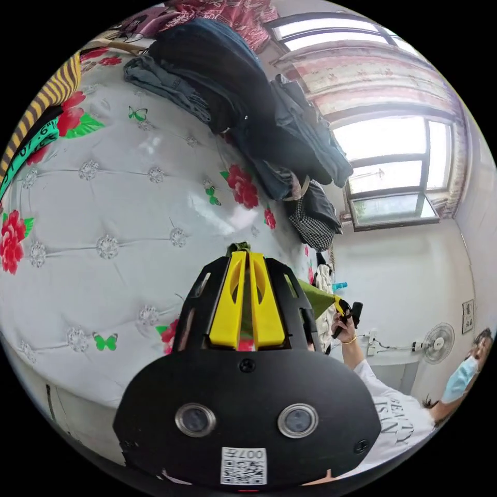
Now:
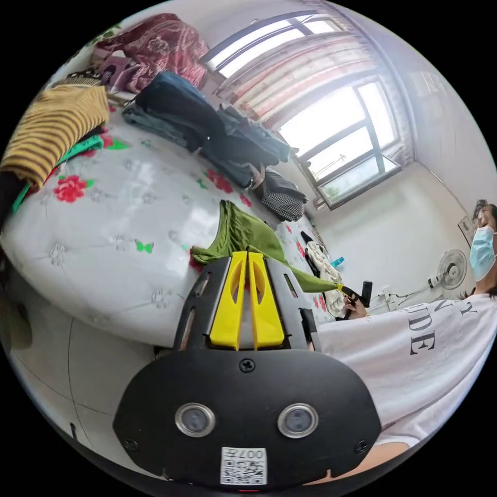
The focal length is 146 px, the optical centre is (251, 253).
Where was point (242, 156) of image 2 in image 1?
[286, 160]
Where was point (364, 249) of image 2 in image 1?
[370, 284]
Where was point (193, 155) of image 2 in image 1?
[216, 139]
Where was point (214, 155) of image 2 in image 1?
[246, 146]
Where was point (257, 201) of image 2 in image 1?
[283, 218]
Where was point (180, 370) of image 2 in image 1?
on the gripper
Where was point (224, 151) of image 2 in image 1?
[263, 146]
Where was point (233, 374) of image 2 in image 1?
on the gripper
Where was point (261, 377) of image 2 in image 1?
on the gripper
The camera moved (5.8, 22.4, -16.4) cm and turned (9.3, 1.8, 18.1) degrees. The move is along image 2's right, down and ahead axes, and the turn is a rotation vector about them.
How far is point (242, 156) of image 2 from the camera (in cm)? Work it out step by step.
Match in image 1: (286, 160)
Lens distortion: too large to triangulate
Estimated depth ≈ 61.9 cm
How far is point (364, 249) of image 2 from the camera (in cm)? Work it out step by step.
Match in image 1: (370, 284)
Lens distortion: too large to triangulate
Estimated depth ≈ 194.1 cm
